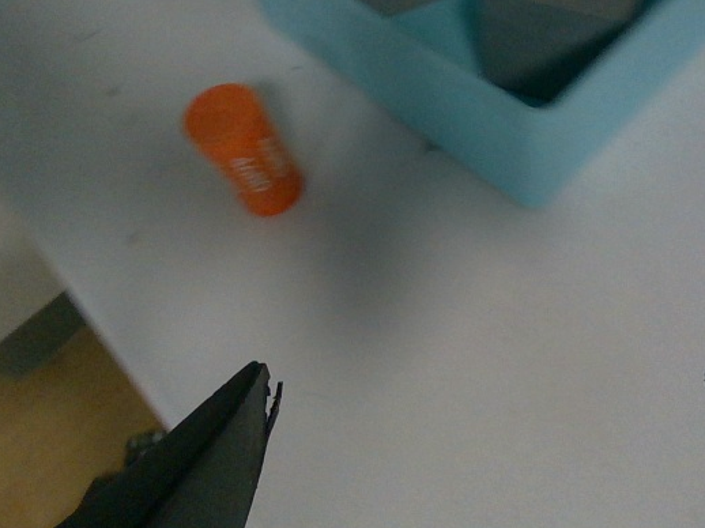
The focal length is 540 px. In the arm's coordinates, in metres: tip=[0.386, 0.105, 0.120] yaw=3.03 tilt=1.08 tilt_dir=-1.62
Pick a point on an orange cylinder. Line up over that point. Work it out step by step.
Orange cylinder: at (226, 123)
Where the gripper would land: (476, 499)
Gap right in the picture: about -0.131 m
Gap up in the picture: about 0.181 m
Picture right, in the arm's axes = (cos(yaw), sin(yaw)) = (cos(3.03), sin(3.03)) = (-0.994, 0.111)
Picture up, in the arm's axes = (-sin(yaw), cos(yaw)) = (-0.111, -0.994)
Move = gap right * picture right + gap up * picture up = -0.131 * (-0.994, 0.111) + 0.181 * (-0.111, -0.994) = (0.110, -0.194) m
New position = tip + move = (0.386, 0.105) + (0.110, -0.194) = (0.496, -0.089) m
Distance to move = sqrt(0.110^2 + (-0.194)^2) = 0.223 m
Lined up before moving (within 0.02 m)? 0.223 >= 0.02, so no
